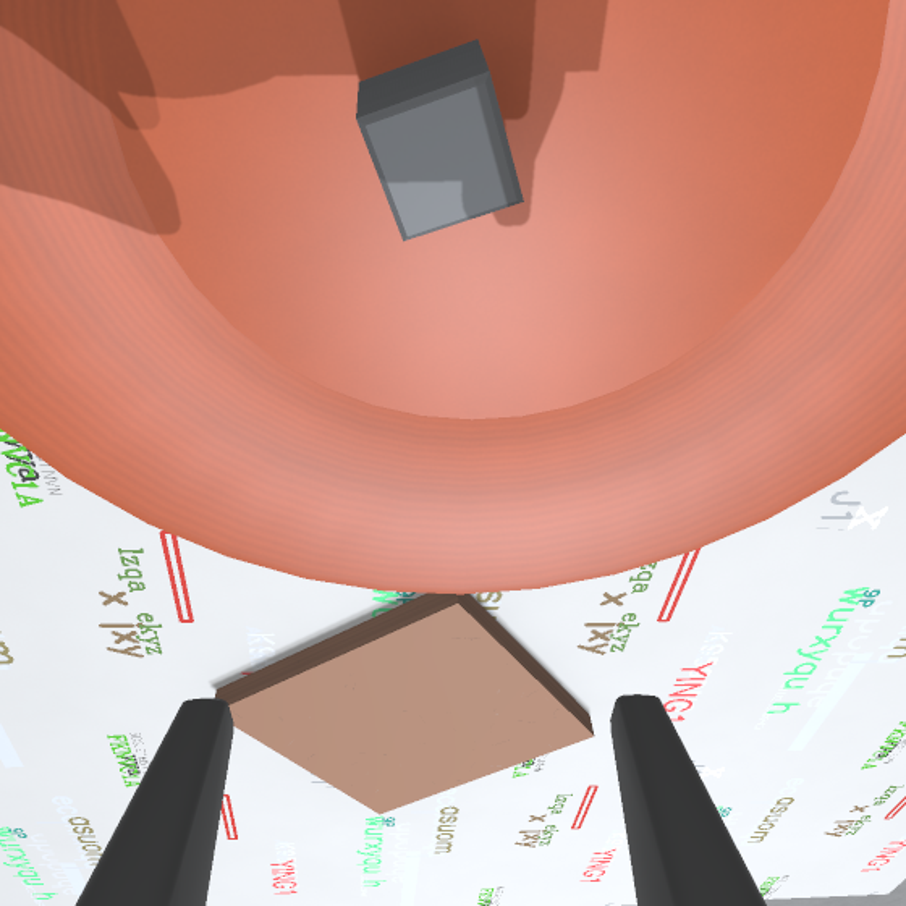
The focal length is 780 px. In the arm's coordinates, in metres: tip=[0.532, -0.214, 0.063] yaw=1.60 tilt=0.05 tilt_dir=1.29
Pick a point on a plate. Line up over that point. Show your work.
Plate: pixel (476, 350)
Going straight down, the gripper lands at: (408, 371)
Error right in the picture ≈ 0.016 m
Error up in the picture ≈ 0.006 m
Picture right, in the arm's axes = (cos(yaw), sin(yaw)) = (cos(1.60), sin(1.60)) = (-0.029, 1.000)
Picture up, in the arm's axes = (-sin(yaw), cos(yaw)) = (-1.000, -0.029)
Move = error right * picture right + error up * picture up = 0.016 * (-0.029, 1.000) + 0.006 * (-1.000, -0.029) = (-0.006, 0.016) m
New position = tip + move = (0.532, -0.214) + (-0.006, 0.016) = (0.526, -0.198) m
Distance to move = sqrt((-0.006)^2 + 0.016^2) = 0.017 m
Lined up before the move (within 0.02 m)? 0.017 < 0.02, so yes
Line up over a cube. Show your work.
Cube: pixel (439, 141)
Going straight down, the gripper lands at: (408, 371)
Error right in the picture ≈ 0.005 m
Error up in the picture ≈ 0.062 m
Picture right, in the arm's axes = (cos(yaw), sin(yaw)) = (cos(1.60), sin(1.60)) = (-0.029, 1.000)
Picture up, in the arm's axes = (-sin(yaw), cos(yaw)) = (-1.000, -0.029)
Move = error right * picture right + error up * picture up = 0.005 * (-0.029, 1.000) + 0.062 * (-1.000, -0.029) = (-0.062, 0.003) m
New position = tip + move = (0.532, -0.214) + (-0.062, 0.003) = (0.470, -0.211) m
Distance to move = sqrt((-0.062)^2 + 0.003^2) = 0.062 m
Lined up before the move (within 0.02 m)? 0.062 >= 0.02, so no
